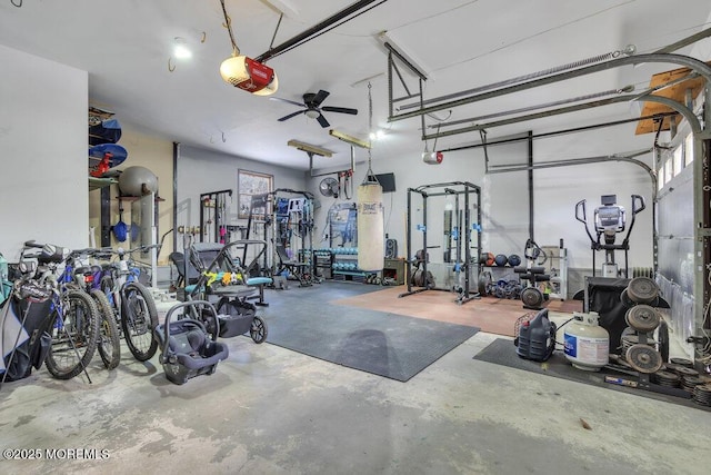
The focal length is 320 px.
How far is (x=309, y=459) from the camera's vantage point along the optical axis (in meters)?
1.83

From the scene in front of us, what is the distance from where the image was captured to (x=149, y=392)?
103 inches

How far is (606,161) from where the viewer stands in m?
6.27

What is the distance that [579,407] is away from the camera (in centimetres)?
237

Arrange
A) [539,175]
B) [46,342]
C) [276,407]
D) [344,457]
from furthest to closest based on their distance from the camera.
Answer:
[539,175] → [46,342] → [276,407] → [344,457]

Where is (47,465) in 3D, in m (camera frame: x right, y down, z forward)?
(-1.72, 1.27, 1.79)

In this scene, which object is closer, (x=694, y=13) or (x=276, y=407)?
(x=276, y=407)

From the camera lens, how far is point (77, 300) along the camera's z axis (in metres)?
3.06

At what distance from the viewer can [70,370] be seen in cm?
284

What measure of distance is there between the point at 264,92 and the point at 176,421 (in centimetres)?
305

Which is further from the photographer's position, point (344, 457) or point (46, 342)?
point (46, 342)

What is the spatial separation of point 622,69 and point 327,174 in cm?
790

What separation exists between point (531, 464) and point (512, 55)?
433cm

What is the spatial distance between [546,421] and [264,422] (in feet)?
6.31

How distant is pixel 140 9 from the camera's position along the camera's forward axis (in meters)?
3.19

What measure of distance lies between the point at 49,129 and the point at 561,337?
6993mm

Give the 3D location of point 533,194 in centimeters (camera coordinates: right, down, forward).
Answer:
(395, -96, 714)

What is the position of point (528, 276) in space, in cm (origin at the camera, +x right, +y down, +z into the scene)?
(316, 71, 590)

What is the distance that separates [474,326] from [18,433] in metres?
4.59

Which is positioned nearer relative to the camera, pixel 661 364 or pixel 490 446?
pixel 490 446

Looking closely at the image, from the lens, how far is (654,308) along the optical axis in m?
2.95

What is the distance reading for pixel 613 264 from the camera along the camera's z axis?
16.0 ft

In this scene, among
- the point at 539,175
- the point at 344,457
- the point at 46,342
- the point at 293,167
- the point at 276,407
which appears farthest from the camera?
the point at 293,167
